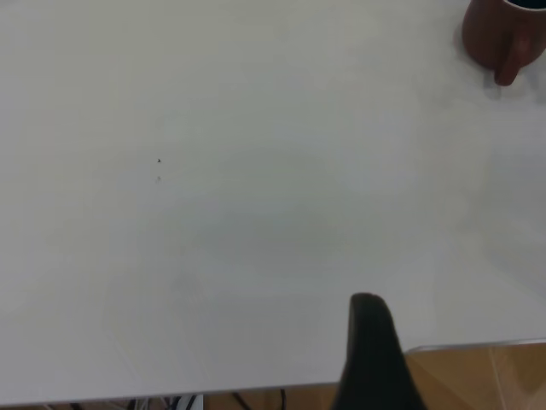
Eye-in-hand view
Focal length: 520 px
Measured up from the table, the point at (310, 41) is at 0 mm.
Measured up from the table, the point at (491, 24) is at 57 mm.
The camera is 482 mm above the table.
